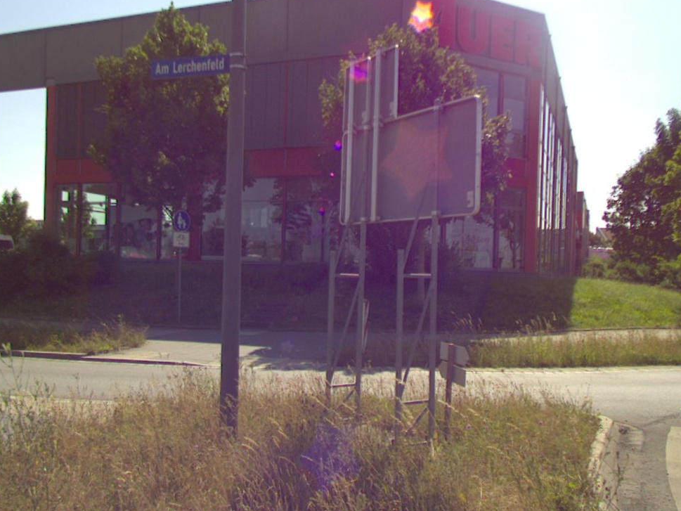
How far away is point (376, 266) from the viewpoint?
937 inches

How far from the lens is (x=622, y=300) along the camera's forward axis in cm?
2435

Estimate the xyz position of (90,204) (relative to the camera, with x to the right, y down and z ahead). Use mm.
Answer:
(-13859, -2723, 38056)

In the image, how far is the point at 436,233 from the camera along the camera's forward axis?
18.9 feet

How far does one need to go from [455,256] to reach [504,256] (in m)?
10.4

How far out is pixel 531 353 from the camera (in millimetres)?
13099

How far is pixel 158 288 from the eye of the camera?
78.2 feet

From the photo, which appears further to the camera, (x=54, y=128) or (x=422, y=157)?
(x=54, y=128)

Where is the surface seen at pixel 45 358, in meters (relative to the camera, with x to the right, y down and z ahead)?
(-5.67, 1.91, 13.06)

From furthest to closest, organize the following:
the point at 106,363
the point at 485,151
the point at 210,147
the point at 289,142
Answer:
the point at 289,142, the point at 210,147, the point at 106,363, the point at 485,151

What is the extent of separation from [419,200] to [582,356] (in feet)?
28.0

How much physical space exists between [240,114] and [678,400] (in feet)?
22.3

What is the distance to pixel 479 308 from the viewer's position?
20773 millimetres

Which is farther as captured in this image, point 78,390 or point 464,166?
point 78,390

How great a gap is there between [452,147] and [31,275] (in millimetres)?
20253

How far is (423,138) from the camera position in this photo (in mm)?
6035

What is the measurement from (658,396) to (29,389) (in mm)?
8299

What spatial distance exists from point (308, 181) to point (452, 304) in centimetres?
1247

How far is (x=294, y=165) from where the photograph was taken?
27.9m

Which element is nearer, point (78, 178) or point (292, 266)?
point (292, 266)

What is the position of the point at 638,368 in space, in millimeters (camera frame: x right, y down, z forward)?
(5267, 1963, 12767)

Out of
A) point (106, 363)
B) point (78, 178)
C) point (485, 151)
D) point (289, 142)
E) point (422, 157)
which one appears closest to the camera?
point (485, 151)

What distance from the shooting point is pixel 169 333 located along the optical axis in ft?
58.8
